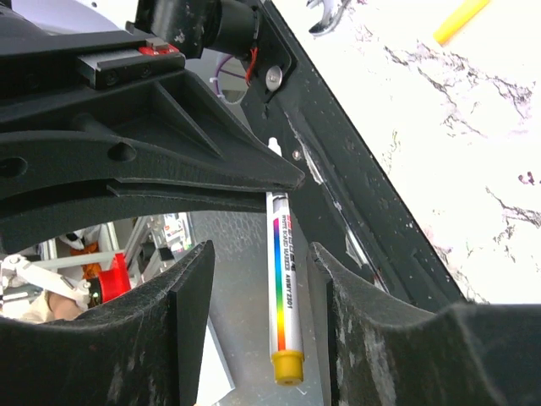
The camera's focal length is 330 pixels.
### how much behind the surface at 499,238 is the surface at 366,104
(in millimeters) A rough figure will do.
About 78 mm.

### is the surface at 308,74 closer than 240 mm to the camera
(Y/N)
N.

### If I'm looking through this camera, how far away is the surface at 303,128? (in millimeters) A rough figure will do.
About 378 mm.

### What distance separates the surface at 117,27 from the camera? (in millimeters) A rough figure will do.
About 342 mm.

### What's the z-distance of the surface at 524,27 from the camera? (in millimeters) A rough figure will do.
About 215 mm.

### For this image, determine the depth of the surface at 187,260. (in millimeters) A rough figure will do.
About 120 mm.

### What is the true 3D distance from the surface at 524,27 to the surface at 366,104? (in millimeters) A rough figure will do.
About 126 mm.

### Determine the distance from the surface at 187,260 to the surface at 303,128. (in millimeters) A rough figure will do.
About 287 mm.

